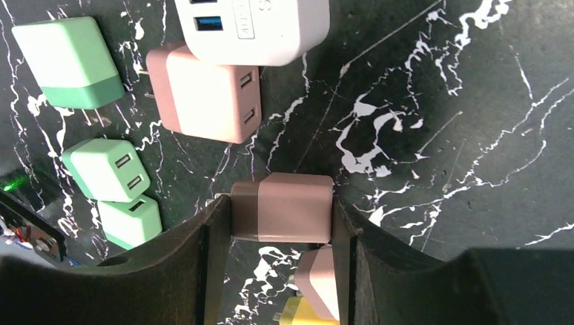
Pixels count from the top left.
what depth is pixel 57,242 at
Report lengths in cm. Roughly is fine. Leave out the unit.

40

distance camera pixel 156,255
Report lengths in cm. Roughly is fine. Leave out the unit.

8

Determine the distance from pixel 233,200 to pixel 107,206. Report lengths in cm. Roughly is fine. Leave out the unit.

15

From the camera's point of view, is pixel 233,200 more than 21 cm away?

No

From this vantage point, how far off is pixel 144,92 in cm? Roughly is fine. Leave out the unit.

20

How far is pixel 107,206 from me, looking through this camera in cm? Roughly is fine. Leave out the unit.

24

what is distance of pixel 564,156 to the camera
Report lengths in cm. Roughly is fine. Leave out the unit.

12

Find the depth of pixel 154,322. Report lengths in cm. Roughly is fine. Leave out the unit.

6

